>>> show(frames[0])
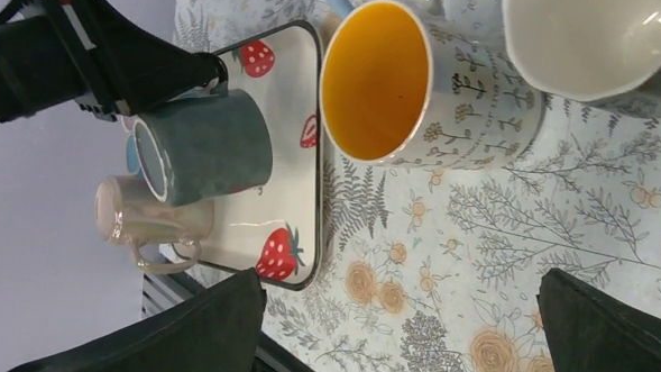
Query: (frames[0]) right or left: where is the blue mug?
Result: left
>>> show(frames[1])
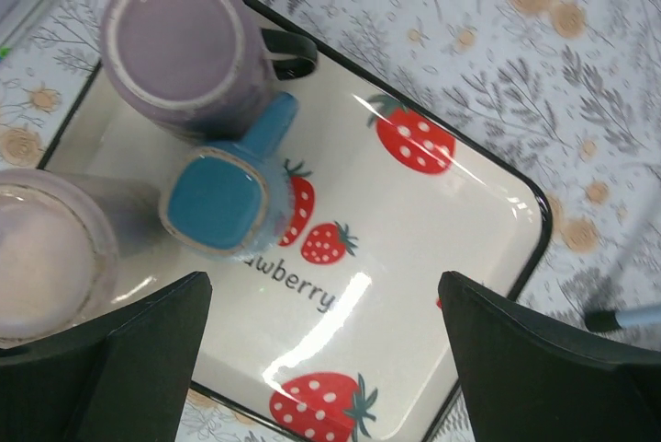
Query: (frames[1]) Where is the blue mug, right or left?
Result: left
